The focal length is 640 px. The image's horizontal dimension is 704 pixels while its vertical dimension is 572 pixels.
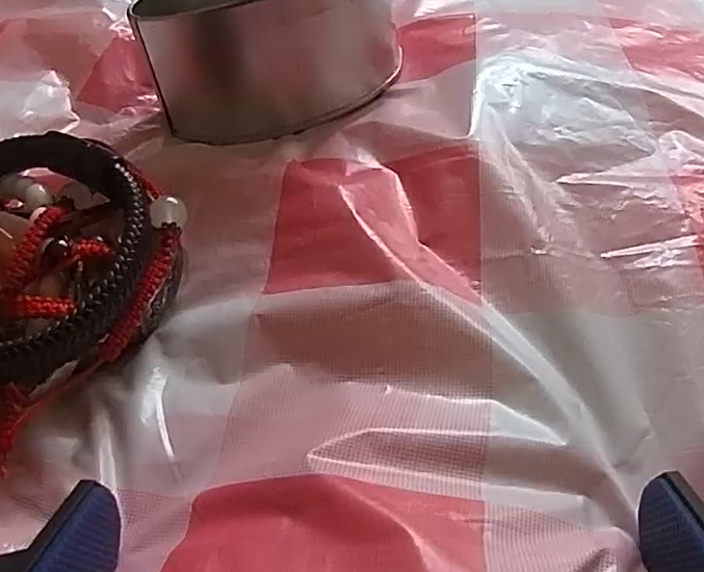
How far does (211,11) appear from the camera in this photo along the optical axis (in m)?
0.184

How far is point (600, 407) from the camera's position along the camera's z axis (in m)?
0.120

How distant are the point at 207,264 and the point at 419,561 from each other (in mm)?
100

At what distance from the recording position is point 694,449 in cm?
10.8

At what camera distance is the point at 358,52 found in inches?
8.19

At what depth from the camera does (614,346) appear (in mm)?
129

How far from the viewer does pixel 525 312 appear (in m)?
0.140

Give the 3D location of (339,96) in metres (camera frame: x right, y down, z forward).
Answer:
(-0.005, -0.064, 0.210)

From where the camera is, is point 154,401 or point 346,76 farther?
point 346,76

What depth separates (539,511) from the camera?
10.4 cm

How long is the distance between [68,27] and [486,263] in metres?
0.232

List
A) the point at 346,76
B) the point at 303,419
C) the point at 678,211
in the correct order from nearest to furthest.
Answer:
the point at 303,419, the point at 678,211, the point at 346,76

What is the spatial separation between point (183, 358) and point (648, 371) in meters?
0.104

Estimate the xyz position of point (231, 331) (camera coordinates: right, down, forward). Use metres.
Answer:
(-0.029, 0.011, 0.149)

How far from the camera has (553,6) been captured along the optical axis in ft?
0.848

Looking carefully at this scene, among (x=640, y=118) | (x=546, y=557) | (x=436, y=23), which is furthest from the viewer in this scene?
(x=436, y=23)

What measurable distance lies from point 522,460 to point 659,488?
2.7cm

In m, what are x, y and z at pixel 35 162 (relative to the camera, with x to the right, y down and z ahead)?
(-0.090, -0.035, 0.164)

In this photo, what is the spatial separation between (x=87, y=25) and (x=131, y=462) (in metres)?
0.227

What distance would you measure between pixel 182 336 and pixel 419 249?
6.2 centimetres

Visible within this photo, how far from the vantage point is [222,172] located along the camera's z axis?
0.191 metres

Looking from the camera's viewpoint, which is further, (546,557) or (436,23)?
(436,23)

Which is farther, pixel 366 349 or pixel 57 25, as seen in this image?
pixel 57 25
